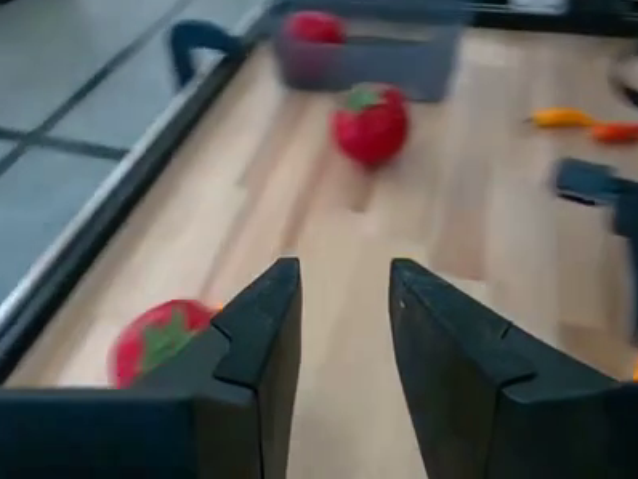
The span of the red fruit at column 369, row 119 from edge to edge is 60mm.
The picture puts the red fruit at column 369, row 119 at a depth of 407mm.
